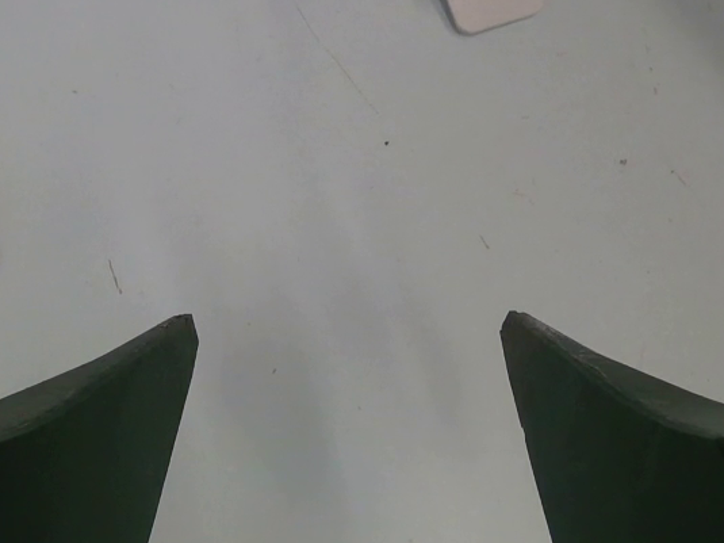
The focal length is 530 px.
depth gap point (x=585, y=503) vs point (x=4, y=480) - 3.1 cm
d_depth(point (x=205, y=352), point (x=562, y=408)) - 21.4 cm
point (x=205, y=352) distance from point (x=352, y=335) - 9.2 cm
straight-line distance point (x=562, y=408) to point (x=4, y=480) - 9.9 cm
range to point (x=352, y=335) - 32.3 cm
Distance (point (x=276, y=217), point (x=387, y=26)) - 15.9 cm
